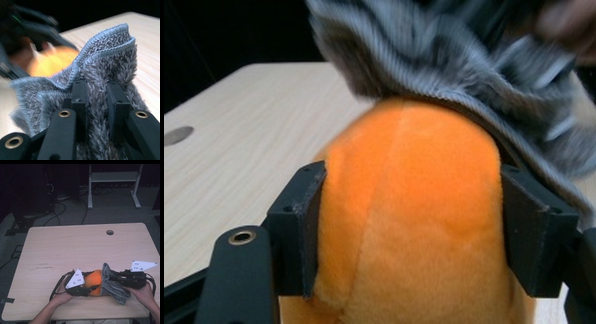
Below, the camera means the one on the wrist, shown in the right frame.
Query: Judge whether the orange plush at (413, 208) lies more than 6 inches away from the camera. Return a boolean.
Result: False
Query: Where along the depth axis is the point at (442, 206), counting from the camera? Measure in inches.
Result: The point at (442, 206) sits about 3.1 inches away.
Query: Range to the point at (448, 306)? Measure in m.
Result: That's 0.071 metres.
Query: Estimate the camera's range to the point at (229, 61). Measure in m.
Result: 1.341 metres from the camera.
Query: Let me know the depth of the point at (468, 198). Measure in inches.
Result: Depth: 3.2 inches.
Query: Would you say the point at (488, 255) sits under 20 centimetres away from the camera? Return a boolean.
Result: True
